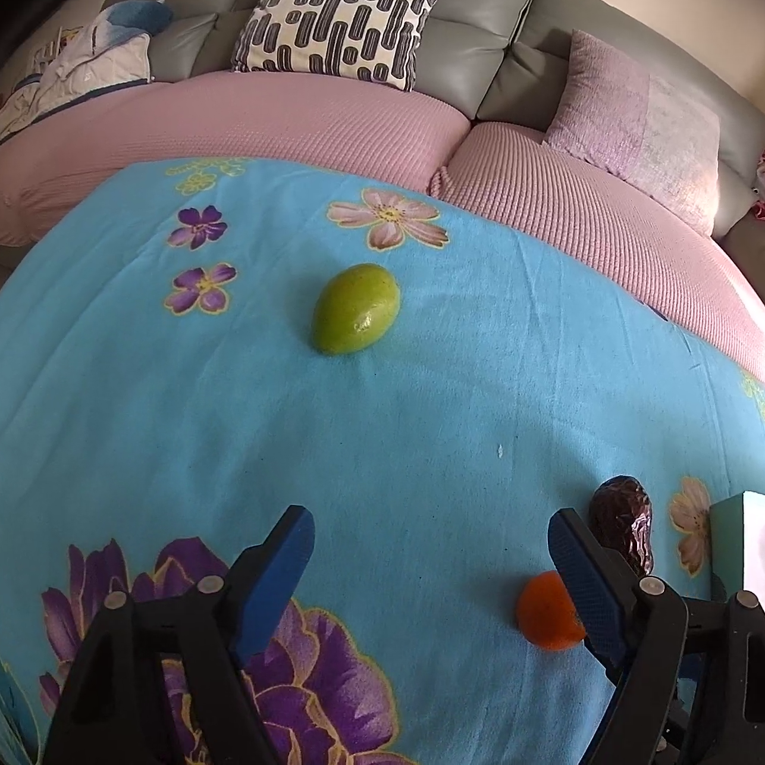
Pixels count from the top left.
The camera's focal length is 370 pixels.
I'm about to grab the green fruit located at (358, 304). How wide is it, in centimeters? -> Around 4.1 cm, I'd say.
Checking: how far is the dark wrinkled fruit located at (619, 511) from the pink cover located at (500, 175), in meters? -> Close to 0.392 m.
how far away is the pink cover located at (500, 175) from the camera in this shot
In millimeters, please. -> Estimated at 364 mm.
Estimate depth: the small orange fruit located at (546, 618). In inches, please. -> The small orange fruit located at (546, 618) sits about 4.8 in away.
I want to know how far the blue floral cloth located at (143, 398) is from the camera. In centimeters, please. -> It's roughly 12.9 cm from the lens.
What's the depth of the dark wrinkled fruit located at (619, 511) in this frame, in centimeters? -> Its depth is about 15.0 cm.
